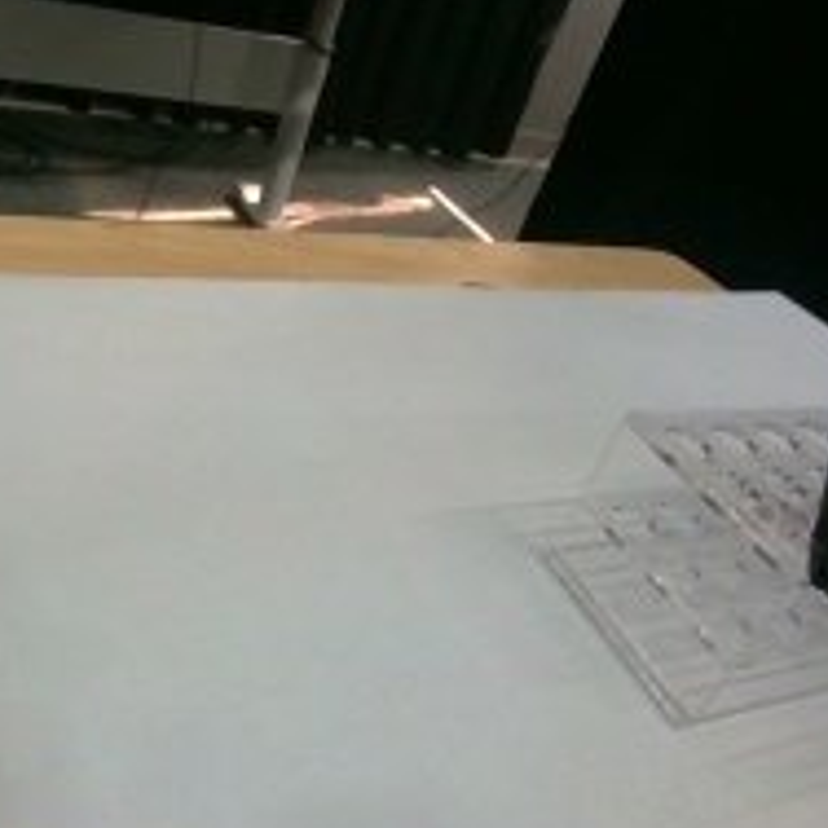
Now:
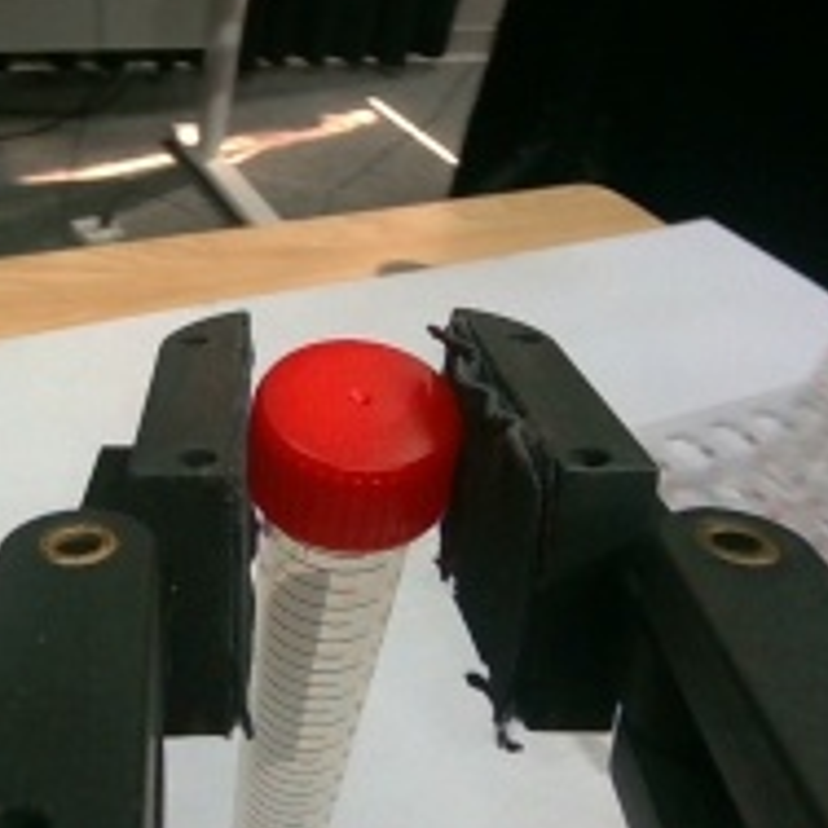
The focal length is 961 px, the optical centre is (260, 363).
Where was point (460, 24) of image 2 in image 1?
[523, 129]
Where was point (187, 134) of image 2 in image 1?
[251, 193]
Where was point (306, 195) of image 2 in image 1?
hidden
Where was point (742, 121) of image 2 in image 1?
[802, 235]
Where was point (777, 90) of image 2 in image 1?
out of view
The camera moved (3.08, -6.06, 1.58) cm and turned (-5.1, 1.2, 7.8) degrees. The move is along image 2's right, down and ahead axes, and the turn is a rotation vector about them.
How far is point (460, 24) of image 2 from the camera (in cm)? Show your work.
In image 1: (523, 129)
Lens distortion: small
Corrected for the turn = (523, 129) rotated by (5.1, -1.2, -7.8) degrees = (468, 5)
Shift in y = 5 - 24 = -19 px
Pixels from centre = 5 - 363 = -358 px
Depth = (focal length × move down - pixels from centre × move ahead) / shift = (961 × (-6.06) - (-358) × 1.58) / (-19) = (-5823.66 - (-565.64)) / (-19) = -5258.02 / (-19) = 276.7 cm
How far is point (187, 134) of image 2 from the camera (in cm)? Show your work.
In image 1: (251, 193)
Lens distortion: small
Corrected for the turn = (251, 193) rotated by (5.1, -1.2, -7.8) degrees = (201, 108)
Shift in y = 108 - 134 = -26 px
Pixels from centre = 108 - 363 = -255 px
Depth = (focal length × move down - pixels from centre × move ahead) / shift = (961 × (-6.06) - (-255) × 1.58) / (-26) = (-5823.66 - (-402.9)) / (-26) = -5420.76 / (-26) = 208.5 cm
